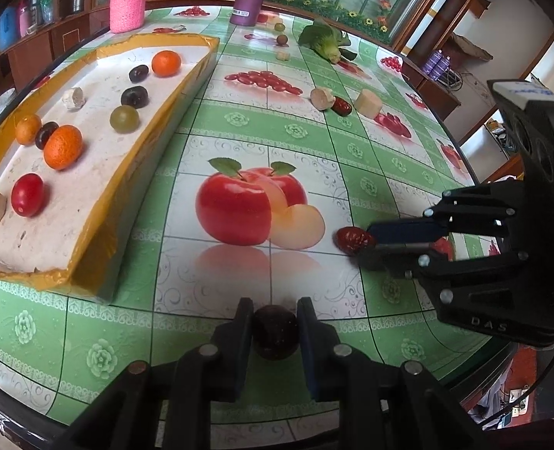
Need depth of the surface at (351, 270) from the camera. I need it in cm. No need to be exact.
16

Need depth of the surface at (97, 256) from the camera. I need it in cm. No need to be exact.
8

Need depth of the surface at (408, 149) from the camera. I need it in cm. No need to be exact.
29

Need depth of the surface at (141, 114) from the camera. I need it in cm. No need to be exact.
17

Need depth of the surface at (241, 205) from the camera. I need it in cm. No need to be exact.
16

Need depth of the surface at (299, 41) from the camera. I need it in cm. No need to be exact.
37

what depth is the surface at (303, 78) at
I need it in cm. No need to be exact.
29

